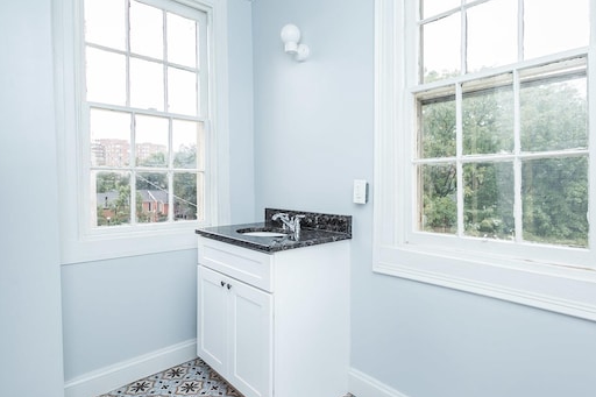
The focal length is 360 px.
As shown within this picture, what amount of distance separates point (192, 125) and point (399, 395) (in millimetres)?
2057

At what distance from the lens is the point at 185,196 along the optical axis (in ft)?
8.01

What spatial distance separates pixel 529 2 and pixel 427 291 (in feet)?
4.23

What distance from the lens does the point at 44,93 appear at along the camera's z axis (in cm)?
160

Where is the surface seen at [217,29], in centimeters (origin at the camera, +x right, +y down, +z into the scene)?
(-56, -118, 247)

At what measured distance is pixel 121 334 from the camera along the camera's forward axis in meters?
2.13

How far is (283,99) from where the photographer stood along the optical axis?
2.40 meters

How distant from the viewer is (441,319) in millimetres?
1607

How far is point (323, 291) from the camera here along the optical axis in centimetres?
186

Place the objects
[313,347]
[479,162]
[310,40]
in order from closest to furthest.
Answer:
[479,162]
[313,347]
[310,40]

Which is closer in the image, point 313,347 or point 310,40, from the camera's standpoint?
point 313,347

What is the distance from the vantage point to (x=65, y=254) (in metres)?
1.93

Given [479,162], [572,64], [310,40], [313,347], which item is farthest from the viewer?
[310,40]

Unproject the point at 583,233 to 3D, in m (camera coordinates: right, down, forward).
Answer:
(1.03, 0.13, 1.26)

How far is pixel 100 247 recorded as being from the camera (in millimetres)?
2045

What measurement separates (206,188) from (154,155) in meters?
0.41

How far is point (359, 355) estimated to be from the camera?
196 cm

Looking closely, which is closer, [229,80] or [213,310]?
[213,310]

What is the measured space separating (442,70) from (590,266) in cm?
102

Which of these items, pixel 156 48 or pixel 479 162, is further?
pixel 156 48

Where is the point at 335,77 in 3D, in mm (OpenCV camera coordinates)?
(221, -703, 2038)

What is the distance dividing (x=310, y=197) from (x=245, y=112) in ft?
2.89

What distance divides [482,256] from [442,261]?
0.16 m
